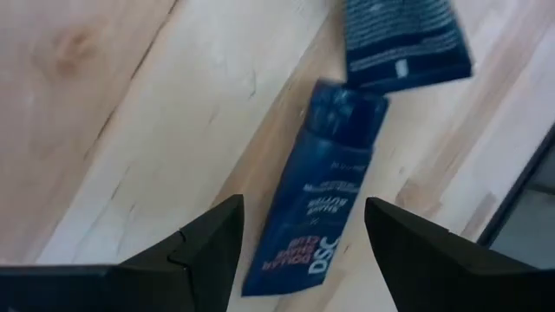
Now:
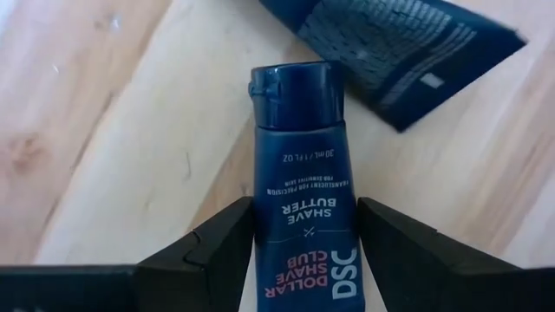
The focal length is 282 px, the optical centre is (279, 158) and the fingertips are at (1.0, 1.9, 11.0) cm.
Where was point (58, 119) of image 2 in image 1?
[116, 14]
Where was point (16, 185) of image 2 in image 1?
[61, 88]
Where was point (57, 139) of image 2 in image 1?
[114, 40]
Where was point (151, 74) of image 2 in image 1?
out of view
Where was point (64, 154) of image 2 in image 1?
[121, 60]
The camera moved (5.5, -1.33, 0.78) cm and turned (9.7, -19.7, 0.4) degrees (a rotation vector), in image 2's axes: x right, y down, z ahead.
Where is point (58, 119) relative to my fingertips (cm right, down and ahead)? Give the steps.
Match in image 1: (116, 14)
Lens distortion: small
With the camera's turn undone = (116, 14) rotated by (-9.7, 19.7, -0.4) degrees = (233, 83)
Shift in x = 233 - 58 = 175 px
Pixels from centre = 233 - 279 = -46 px
Depth = (focal length * move right - pixels from centre * move ahead) / shift = (282 * 5.5 - (-46) * 0.78) / 175 = (1551 - (-35.88)) / 175 = 1586.88 / 175 = 9.1 cm
Right of the camera = (x - centre x) * depth / focal length = (58 - 279) * 9.1 / 282 = -7.1 cm
Down from the camera = (y - centre y) * depth / focal length = (119 - 158) * 9.1 / 282 = -1.3 cm
Offset = (right, down, depth) - fingertips = (-7.1, -1.3, 9.1) - (1.0, 1.9, 11.0) = (-8.1, -3.2, -1.9) cm
Is that point where the fingertips would close? no
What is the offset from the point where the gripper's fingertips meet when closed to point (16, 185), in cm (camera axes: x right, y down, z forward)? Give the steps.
Match in image 1: (61, 88)
Lens distortion: small
With the camera's turn undone = (61, 88) rotated by (-9.7, 19.7, -0.4) degrees = (190, 146)
Shift in x = 190 - 16 = 174 px
Pixels from centre = 190 - 279 = -89 px
Depth = (focal length * move right - pixels from centre * move ahead) / shift = (282 * 5.5 - (-89) * 0.78) / 174 = (1551 - (-69.42)) / 174 = 1620.42 / 174 = 9.3 cm
Right of the camera = (x - centre x) * depth / focal length = (16 - 279) * 9.3 / 282 = -8.7 cm
Down from the camera = (y - centre y) * depth / focal length = (185 - 158) * 9.3 / 282 = 0.9 cm
Offset = (right, down, depth) - fingertips = (-8.7, 0.9, 9.3) - (1.0, 1.9, 11.0) = (-9.7, -1.0, -1.7) cm
Is that point where the fingertips would close? no
